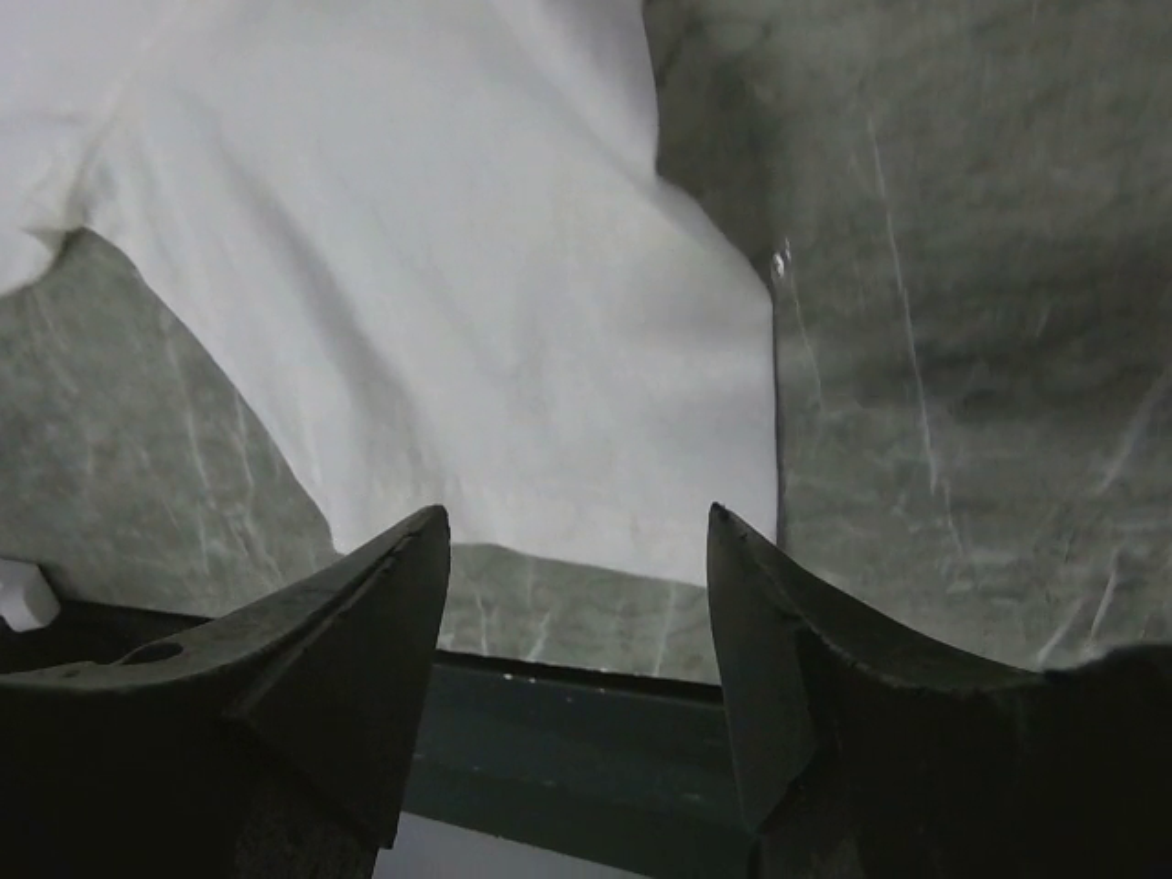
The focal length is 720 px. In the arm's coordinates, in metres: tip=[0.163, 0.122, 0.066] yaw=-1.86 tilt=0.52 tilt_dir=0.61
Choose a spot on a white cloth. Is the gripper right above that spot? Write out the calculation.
White cloth: pixel (396, 206)
Going straight down, the gripper lands at: (672, 398)
Gap right in the picture ≈ -0.083 m
Gap up in the picture ≈ 0.044 m
Picture right, in the arm's axes = (cos(yaw), sin(yaw)) = (cos(-1.86), sin(-1.86)) = (-0.285, -0.958)
Picture up, in the arm's axes = (-sin(yaw), cos(yaw)) = (0.958, -0.285)
Move = gap right · picture right + gap up · picture up = -0.083 · (-0.285, -0.958) + 0.044 · (0.958, -0.285) = (0.066, 0.067) m
Goal = tip + move = (0.163, 0.122) + (0.066, 0.067) = (0.229, 0.189) m
Length of the move = √(0.066² + 0.067²) = 0.094 m
Lined up (within 0.02 m)? 0.094 ≥ 0.02, so no
